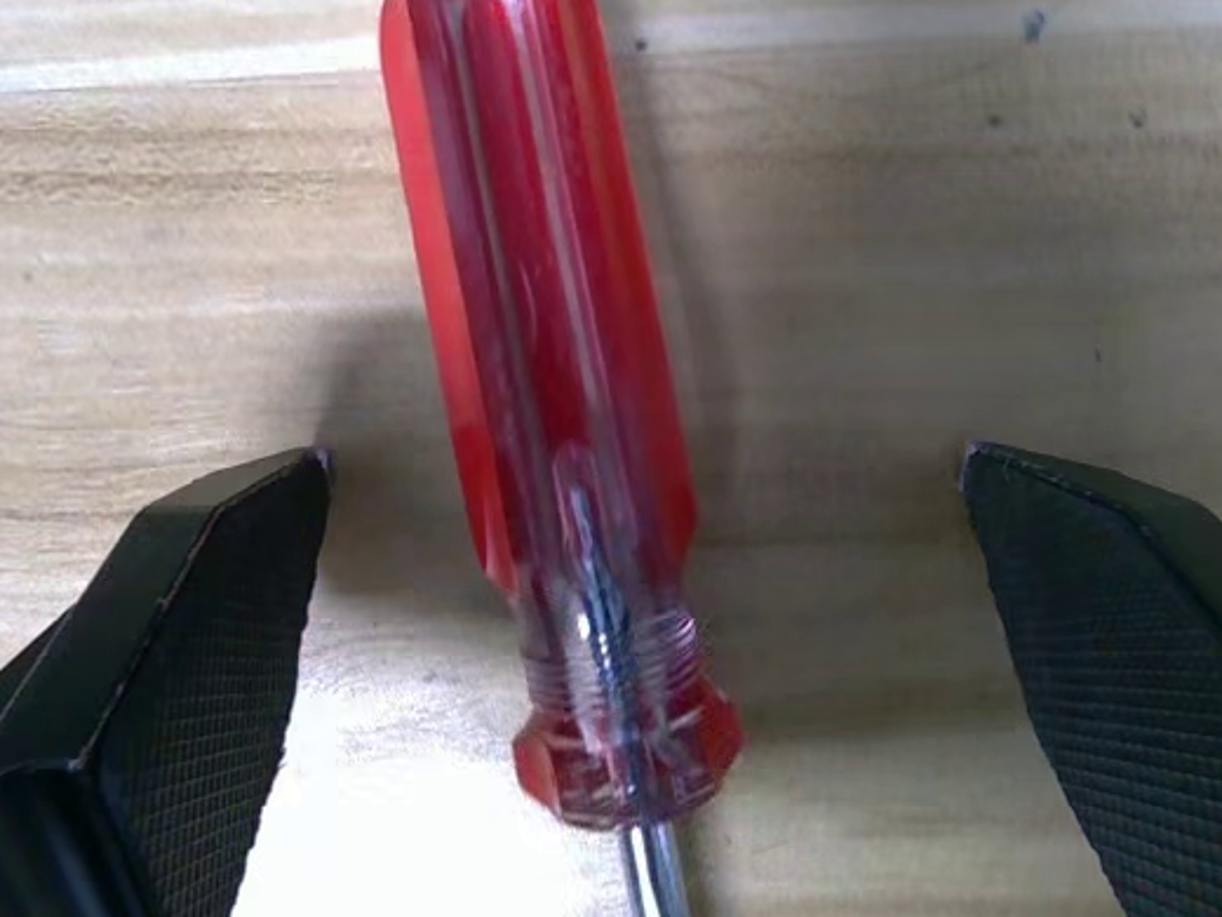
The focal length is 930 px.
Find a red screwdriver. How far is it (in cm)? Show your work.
Position in the image: (544, 335)
Opposite edges: (459, 469), (681, 426)
Size in pixels = sqrt((681 - 459)**2 + (469 - 426)**2) = 226 px
Actual size ~ 2.3 cm
Distance from the camera = focal length * actual size / size in pixels = 930 * 2.3 / 226 = 9.5 cm
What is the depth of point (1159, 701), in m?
0.07
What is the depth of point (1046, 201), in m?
0.11
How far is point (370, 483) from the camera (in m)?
0.11
